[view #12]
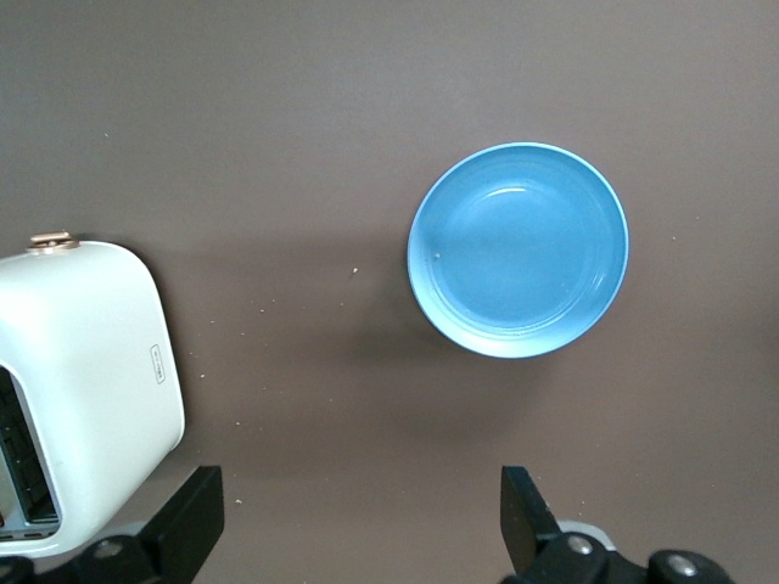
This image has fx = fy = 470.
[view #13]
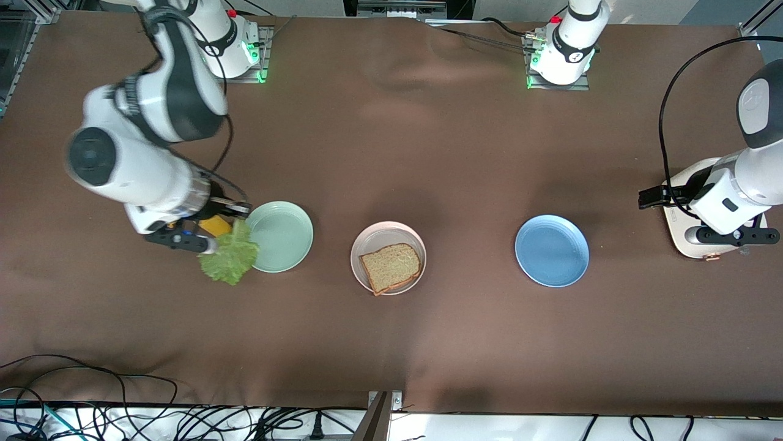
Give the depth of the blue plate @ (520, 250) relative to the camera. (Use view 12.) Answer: 0.444 m
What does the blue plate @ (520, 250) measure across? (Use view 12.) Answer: 0.199 m
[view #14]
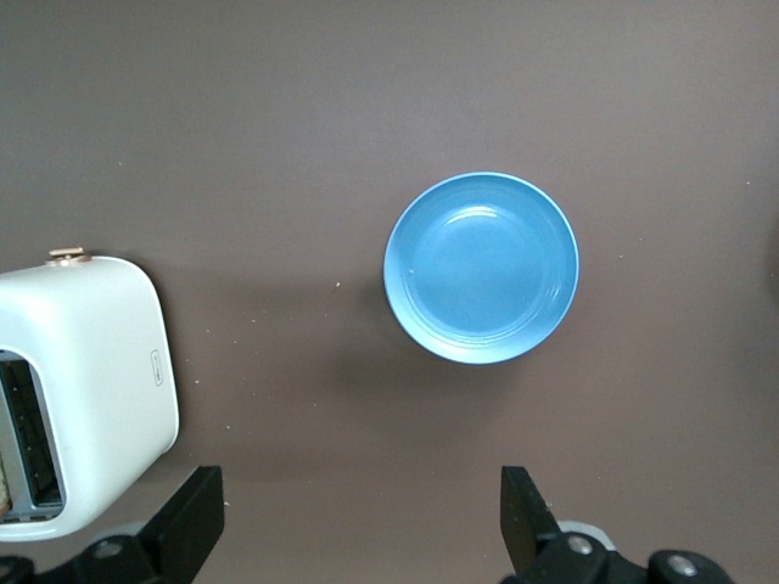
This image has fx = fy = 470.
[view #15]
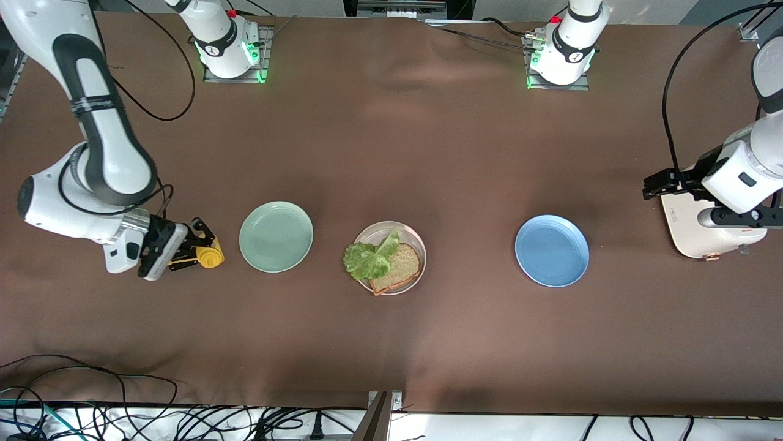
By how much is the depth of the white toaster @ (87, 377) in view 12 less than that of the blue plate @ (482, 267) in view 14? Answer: 0.150 m
